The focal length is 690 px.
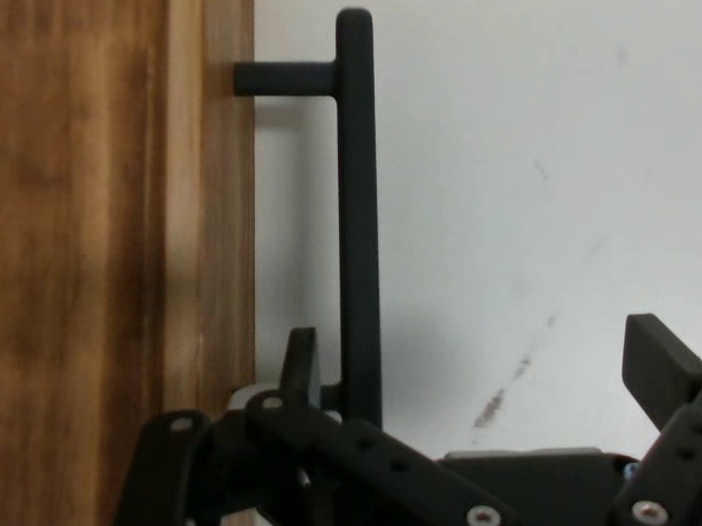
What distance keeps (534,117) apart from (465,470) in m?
0.237

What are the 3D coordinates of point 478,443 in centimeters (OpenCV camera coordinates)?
(5.5, 7.8, 29.9)

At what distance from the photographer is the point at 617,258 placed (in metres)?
0.309

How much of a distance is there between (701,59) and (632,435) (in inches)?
6.88

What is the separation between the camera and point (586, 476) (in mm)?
112

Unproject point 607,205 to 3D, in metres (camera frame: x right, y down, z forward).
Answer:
(0.115, -0.026, 0.312)

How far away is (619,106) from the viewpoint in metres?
0.319

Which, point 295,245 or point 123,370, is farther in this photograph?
point 295,245

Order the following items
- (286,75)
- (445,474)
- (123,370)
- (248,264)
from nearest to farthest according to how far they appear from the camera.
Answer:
(445,474), (123,370), (286,75), (248,264)

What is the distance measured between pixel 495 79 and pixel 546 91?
24 mm

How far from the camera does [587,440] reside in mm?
297

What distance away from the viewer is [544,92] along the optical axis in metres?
0.321

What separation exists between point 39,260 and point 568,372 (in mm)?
215

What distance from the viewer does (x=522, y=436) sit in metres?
0.298

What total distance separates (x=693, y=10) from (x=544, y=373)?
0.184 metres

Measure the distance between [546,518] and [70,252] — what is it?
144mm

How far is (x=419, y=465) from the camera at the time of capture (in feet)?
0.353

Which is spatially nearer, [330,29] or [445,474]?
[445,474]

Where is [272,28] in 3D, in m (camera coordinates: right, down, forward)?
(-0.037, -0.111, 0.329)

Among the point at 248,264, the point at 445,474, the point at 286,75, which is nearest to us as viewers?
the point at 445,474

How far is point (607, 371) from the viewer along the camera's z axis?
0.988 ft

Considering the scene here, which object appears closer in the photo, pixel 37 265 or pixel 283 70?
pixel 37 265

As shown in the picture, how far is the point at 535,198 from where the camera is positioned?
0.314 metres
